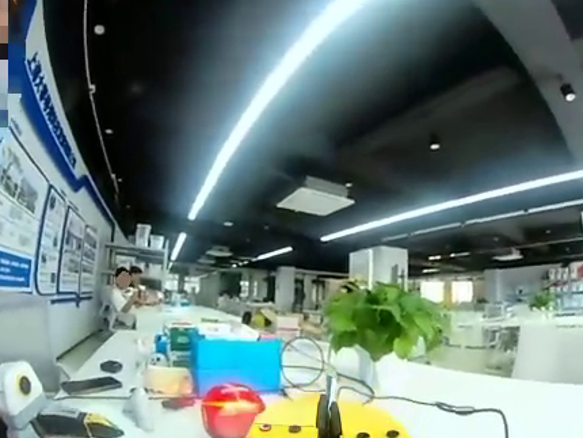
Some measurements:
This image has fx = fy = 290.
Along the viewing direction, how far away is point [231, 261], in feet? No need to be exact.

roughly 19 feet

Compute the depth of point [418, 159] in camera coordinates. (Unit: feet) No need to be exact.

roughly 10 feet

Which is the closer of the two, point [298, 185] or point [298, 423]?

point [298, 423]

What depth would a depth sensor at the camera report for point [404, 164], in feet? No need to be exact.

roughly 11 feet

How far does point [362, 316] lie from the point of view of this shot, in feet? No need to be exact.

roughly 2 feet

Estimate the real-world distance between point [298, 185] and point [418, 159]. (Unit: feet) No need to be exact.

roughly 6 feet

